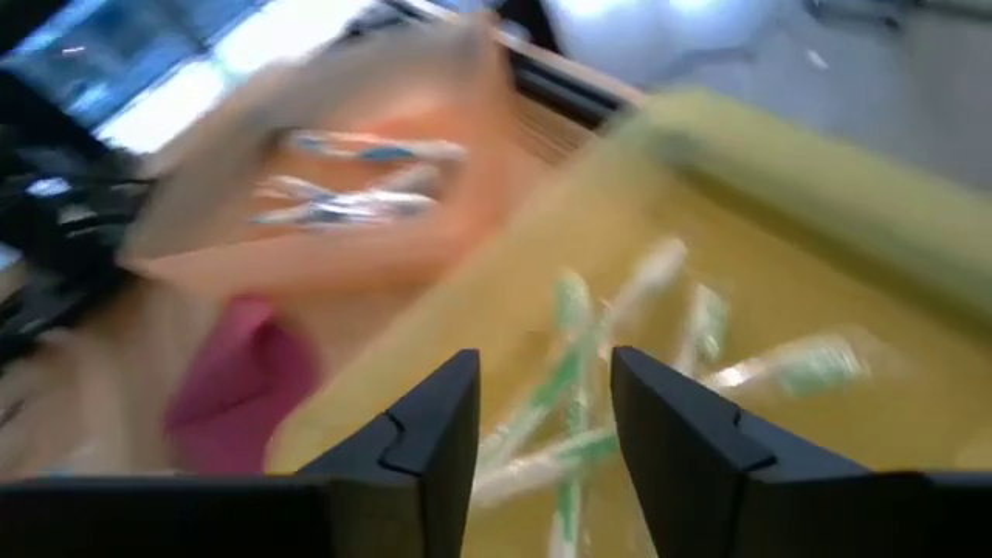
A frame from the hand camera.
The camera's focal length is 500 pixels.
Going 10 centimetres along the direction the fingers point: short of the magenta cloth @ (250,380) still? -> Yes.
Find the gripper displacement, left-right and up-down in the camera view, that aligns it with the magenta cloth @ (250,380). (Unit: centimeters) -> 16.5 left / 10.7 down
